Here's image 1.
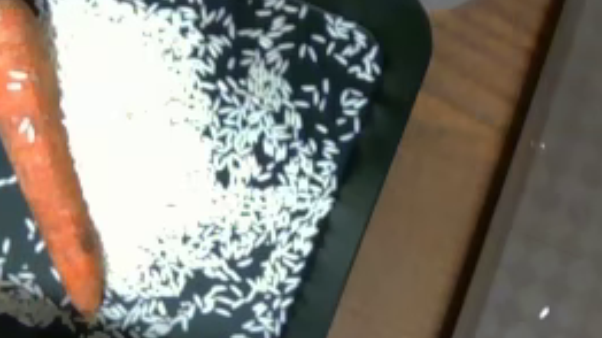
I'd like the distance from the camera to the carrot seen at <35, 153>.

Approx. 11.1 inches.

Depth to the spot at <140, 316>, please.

Approx. 12.1 inches.

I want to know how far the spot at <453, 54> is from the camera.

Approx. 13.2 inches.

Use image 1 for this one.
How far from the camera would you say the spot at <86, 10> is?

Approx. 12.2 inches.

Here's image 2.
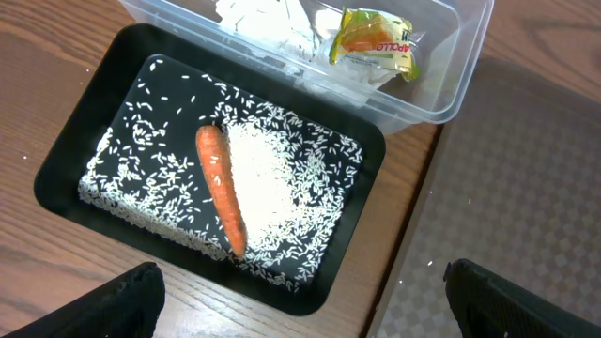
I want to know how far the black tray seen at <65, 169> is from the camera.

Approx. 11.1 inches.

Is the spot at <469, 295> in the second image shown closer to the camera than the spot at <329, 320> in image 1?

Yep.

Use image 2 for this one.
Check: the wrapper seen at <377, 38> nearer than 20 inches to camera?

Yep.

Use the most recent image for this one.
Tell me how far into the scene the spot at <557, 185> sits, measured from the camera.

Approx. 13.2 inches.

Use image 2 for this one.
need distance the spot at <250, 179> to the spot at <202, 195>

Approx. 2.0 inches.

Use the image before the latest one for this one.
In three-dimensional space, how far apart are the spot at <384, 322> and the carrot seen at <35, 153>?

Approx. 6.3 inches.

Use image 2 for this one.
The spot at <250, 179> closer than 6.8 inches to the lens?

Nope.

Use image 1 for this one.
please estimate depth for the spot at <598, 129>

Approx. 13.4 inches.

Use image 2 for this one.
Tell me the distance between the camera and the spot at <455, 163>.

Approx. 13.0 inches.

